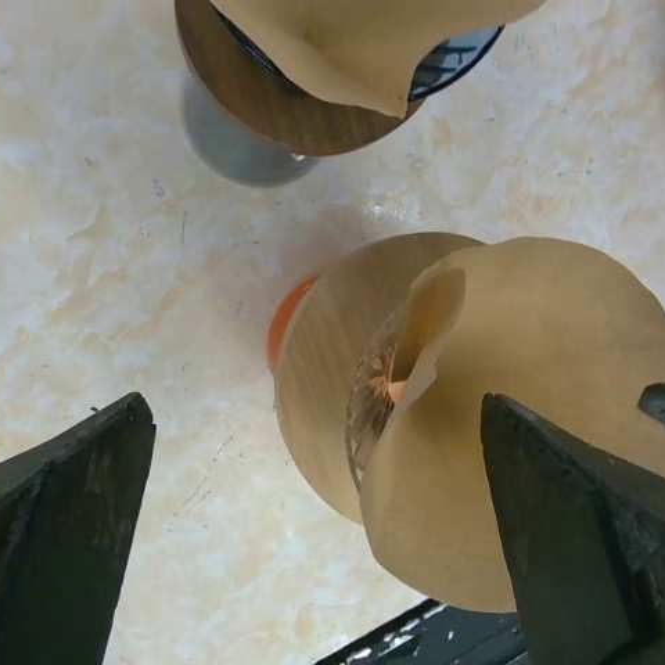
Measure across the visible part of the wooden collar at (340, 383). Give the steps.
Physical size ≈ 9.7 cm
Edges: (302, 474), (404, 236)
Size in the image = √((404 − 302)² + (474 − 236)²) = 259 px
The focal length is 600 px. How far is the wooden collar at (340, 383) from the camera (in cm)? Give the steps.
Depth = focal length × physical size ÷ size in the image = 600 × 9.7 ÷ 259 = 22.5 cm
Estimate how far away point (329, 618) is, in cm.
38.7
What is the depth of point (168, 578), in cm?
36.1
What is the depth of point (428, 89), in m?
0.166
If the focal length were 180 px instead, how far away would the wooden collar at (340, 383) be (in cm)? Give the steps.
Depth = focal length × physical size ÷ size in the image = 180 × 9.7 ÷ 259 = 6.7 cm
